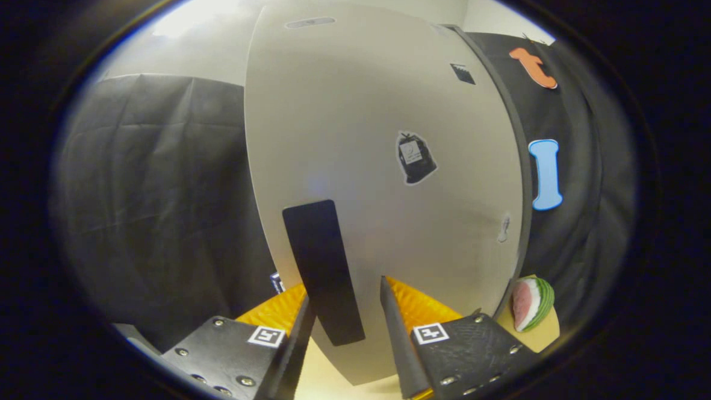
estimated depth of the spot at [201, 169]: 60.8 cm
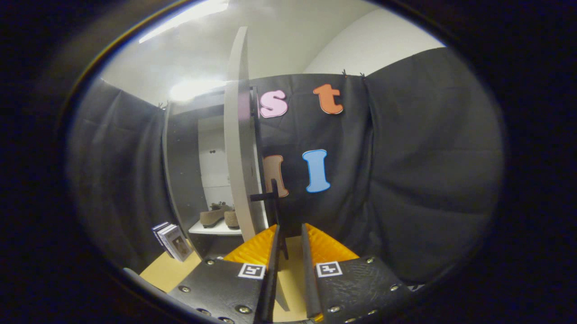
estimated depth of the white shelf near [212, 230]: 48.1 cm
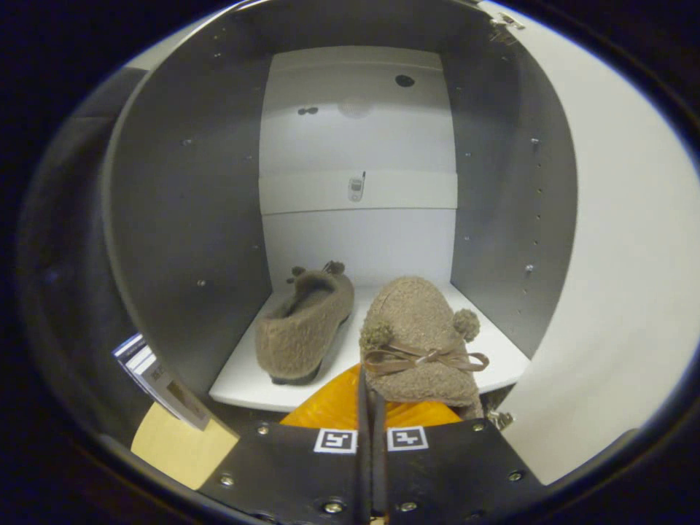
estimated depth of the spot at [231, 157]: 25.9 cm
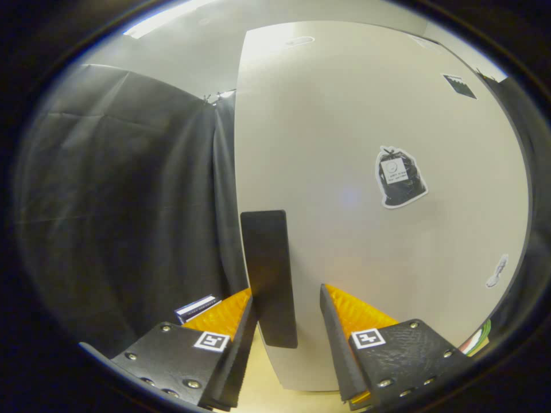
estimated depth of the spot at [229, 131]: 95.5 cm
